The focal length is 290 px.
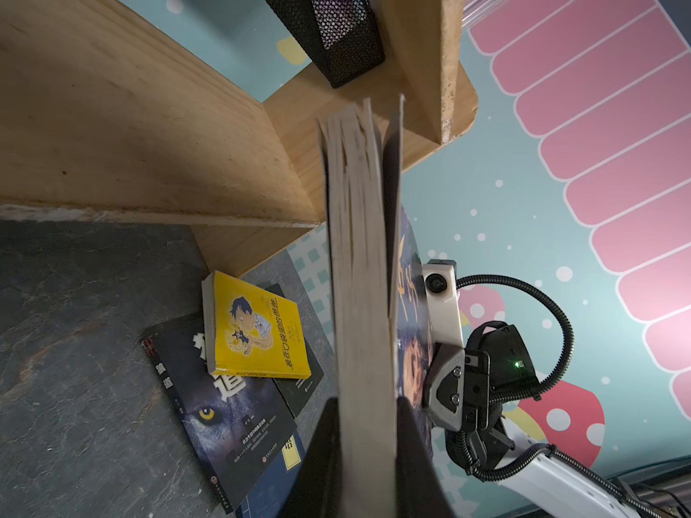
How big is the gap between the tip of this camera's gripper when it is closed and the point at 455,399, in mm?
182

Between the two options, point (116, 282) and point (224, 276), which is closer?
point (116, 282)

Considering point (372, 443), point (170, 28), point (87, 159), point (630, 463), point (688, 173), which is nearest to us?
point (372, 443)

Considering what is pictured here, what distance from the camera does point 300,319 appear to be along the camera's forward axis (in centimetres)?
62.3

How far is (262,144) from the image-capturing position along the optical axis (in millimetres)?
387

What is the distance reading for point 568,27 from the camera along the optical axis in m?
0.57

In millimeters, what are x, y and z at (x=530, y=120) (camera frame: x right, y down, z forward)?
(410, -287, 603)

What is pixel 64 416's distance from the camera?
0.936 feet

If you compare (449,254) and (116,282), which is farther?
(449,254)

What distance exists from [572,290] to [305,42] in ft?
2.19

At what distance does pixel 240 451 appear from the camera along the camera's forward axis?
38.4cm

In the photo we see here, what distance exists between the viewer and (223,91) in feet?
1.16

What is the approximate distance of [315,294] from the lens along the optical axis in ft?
2.64

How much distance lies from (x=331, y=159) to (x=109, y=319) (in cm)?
39.0

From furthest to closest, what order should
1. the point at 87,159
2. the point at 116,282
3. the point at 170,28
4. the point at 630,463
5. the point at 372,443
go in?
the point at 630,463, the point at 170,28, the point at 116,282, the point at 87,159, the point at 372,443

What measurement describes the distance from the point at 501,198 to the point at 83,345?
0.73 metres

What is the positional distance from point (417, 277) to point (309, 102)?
318 millimetres

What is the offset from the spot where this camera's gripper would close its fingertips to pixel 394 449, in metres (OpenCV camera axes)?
(0.006, -0.005, -0.025)

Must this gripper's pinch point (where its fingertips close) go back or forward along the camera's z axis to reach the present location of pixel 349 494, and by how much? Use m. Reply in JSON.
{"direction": "back", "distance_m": 0.025}

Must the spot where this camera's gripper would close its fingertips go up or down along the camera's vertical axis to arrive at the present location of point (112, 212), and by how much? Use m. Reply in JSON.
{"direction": "up", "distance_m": 0.072}

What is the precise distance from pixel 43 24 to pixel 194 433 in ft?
1.18

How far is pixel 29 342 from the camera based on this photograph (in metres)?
0.29

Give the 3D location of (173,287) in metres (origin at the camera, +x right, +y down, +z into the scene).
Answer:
(-0.247, 0.037, 0.442)

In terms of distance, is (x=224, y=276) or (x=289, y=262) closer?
(x=224, y=276)

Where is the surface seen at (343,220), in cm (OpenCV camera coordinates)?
(0.0, -1.0, 7.6)

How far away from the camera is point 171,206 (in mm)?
199

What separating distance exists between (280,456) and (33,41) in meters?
0.49
